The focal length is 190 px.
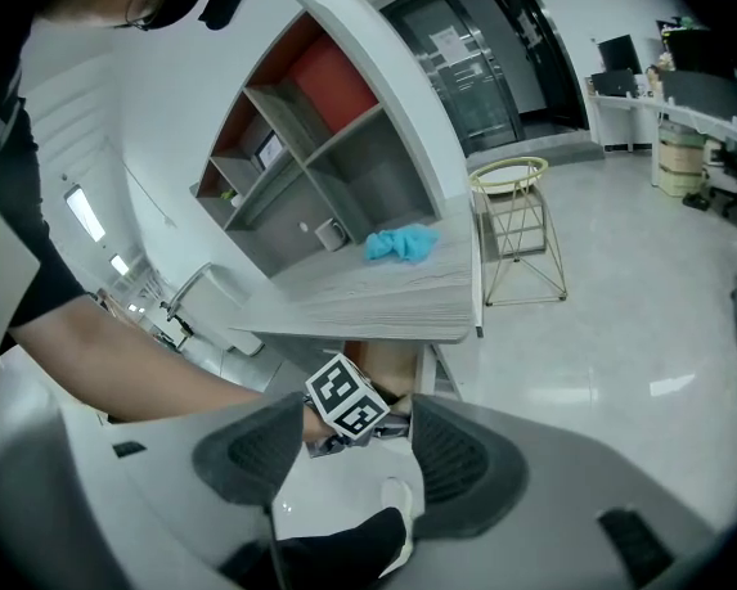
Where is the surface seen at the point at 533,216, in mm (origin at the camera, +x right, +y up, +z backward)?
(961, 460, -908)

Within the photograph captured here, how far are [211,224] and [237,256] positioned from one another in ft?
0.926

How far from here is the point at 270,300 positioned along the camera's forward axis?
68.9 cm

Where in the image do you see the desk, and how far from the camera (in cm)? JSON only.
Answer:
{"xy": [365, 298], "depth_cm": 35.6}

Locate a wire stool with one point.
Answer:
(513,216)

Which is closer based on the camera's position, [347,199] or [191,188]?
[347,199]

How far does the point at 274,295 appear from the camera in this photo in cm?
70.5

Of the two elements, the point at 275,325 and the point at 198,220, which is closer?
the point at 275,325

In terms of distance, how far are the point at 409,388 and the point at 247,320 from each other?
25.66 inches

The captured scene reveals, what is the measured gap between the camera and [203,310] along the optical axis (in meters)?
1.166

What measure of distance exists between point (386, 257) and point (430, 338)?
0.814 feet

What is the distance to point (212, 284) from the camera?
122.5cm

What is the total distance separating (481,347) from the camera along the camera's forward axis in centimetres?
88.6

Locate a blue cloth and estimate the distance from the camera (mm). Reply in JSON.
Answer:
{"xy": [401, 244], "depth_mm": 377}

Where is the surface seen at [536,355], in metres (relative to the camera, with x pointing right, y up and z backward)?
(0.762, -0.266, -0.704)

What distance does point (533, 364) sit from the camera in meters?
0.691

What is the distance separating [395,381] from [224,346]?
2.147 metres

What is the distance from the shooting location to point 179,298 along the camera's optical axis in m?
1.028

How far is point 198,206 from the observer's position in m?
0.930

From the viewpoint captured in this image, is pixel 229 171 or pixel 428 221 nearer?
pixel 428 221
